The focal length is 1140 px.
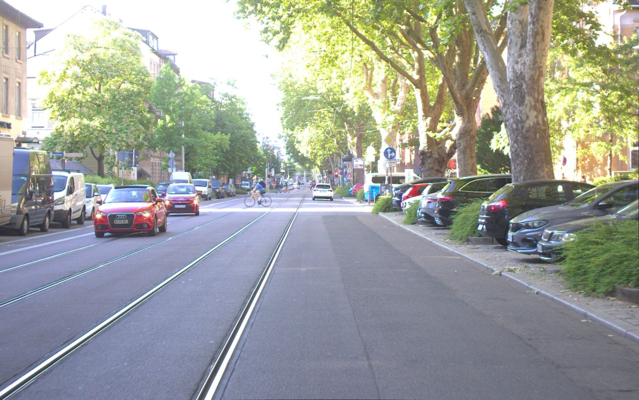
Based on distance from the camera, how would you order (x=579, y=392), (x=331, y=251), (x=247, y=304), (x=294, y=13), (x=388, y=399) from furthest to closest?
1. (x=294, y=13)
2. (x=331, y=251)
3. (x=247, y=304)
4. (x=579, y=392)
5. (x=388, y=399)

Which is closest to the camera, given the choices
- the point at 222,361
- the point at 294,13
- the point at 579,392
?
the point at 579,392

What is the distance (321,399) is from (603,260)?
8.09m

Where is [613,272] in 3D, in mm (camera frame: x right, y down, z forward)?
(3770, 965, 14517)

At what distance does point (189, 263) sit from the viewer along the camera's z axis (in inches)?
822

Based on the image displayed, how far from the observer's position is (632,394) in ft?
27.8

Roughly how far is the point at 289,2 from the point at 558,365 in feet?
109

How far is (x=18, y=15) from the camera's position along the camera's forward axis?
57248 millimetres

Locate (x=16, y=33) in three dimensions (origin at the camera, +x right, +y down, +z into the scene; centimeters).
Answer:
(-1519, -814, 5762)

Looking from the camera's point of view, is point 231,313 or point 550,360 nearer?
point 550,360

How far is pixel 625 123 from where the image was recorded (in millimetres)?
58857

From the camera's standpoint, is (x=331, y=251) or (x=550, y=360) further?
(x=331, y=251)

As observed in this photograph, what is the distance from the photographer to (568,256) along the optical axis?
16484mm

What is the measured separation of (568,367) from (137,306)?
6.12 m

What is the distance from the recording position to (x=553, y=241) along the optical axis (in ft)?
59.8

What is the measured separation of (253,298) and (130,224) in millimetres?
17727

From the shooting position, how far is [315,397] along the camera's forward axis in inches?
319

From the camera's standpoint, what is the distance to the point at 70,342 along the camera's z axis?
36.0 ft

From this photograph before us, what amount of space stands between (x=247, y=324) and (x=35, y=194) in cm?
2410

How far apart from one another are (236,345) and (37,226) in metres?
25.9

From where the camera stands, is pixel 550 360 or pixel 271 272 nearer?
pixel 550 360

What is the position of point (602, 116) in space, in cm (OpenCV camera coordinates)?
(1478, -408, 5904)

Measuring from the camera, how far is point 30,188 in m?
36.3
